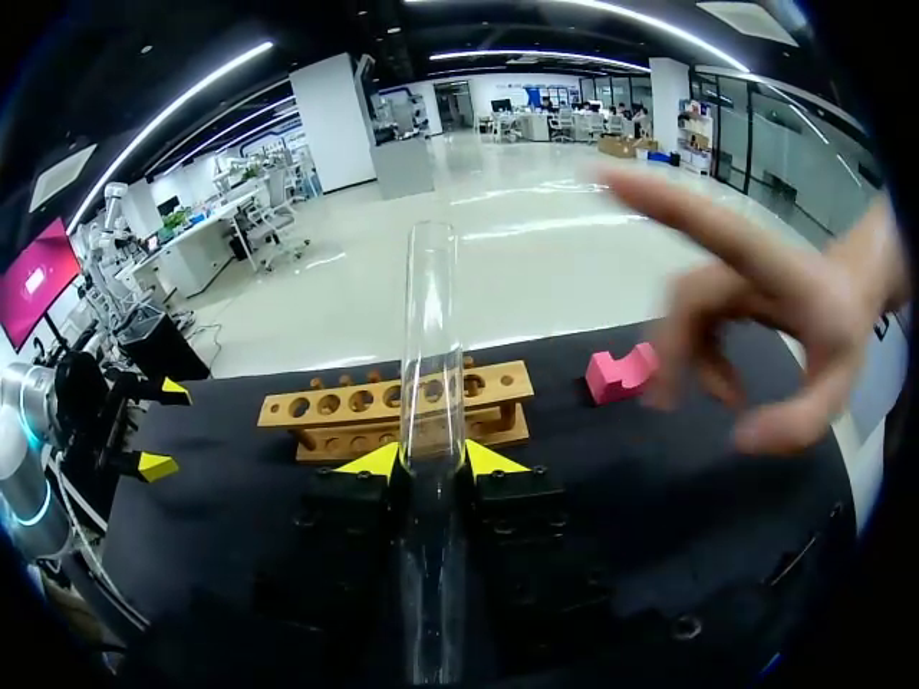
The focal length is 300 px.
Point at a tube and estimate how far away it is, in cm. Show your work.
Pixel: (432, 438)
Edge pixels: (399, 453), (463, 453)
Size in the image = 463 - 399 = 64 px
Physical size ≈ 2.3 cm
Distance from the camera = focal length × physical size / size in the image = 300 × 2.3 / 64 = 10.8 cm
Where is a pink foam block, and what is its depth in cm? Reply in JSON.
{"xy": [613, 379], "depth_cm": 26.1}
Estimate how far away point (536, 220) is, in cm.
250.0
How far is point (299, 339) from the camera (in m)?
1.74
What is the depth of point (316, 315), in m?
1.91
